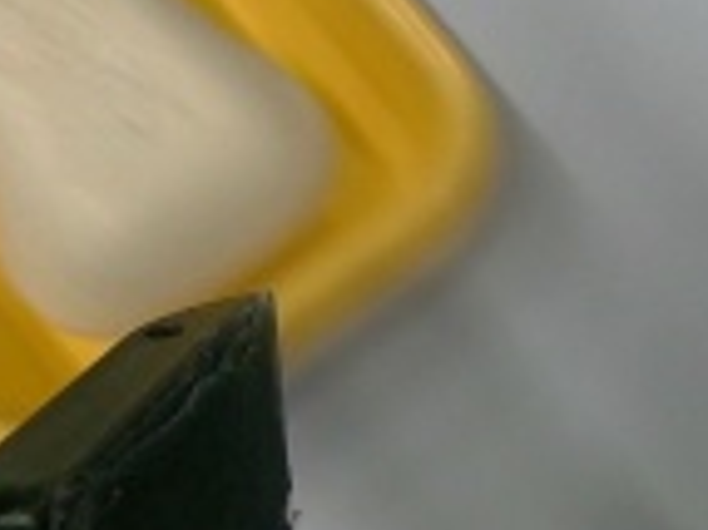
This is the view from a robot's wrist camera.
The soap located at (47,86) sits 16.5 centimeters from the camera.
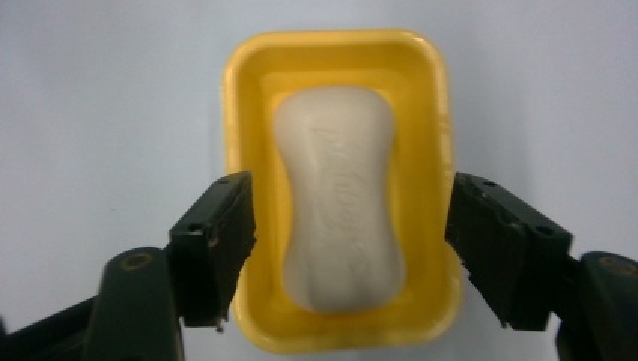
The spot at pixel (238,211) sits 8.5 centimeters from the camera.
